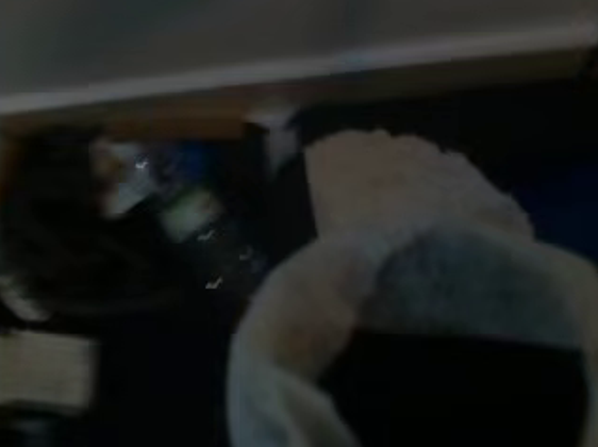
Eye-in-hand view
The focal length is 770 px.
Pick the farther one: the surface at [25, 268] or the surface at [146, 142]. The surface at [146, 142] is farther.
What's the depth of the surface at [61, 100] in this frame? About 24.9 in from the camera.
In this picture, how far from the camera is the surface at [25, 132]? Approximately 25.3 in.
What's the straight distance from the surface at [25, 132] over to the surface at [121, 248]? Around 4.9 in, point to point.
Looking at this photo, what's the depth of the surface at [457, 246]? 4.0 in.
